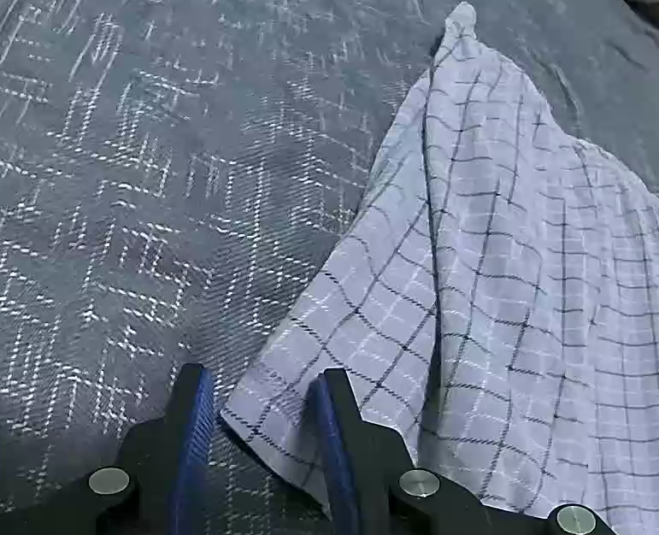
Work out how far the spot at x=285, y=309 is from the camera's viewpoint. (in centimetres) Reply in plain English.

The camera sees the spot at x=285, y=309 at a depth of 13.4 cm.

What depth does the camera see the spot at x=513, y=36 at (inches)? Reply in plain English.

In camera coordinates, the spot at x=513, y=36 has a depth of 12.7 in.

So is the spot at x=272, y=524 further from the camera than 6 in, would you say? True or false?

false

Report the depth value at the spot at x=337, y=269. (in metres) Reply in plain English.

The distance between the lens and the spot at x=337, y=269 is 0.144 m.

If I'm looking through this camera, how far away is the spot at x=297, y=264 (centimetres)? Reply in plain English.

In this image, the depth of the spot at x=297, y=264 is roughly 14.1 cm.

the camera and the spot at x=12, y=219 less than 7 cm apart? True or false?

false

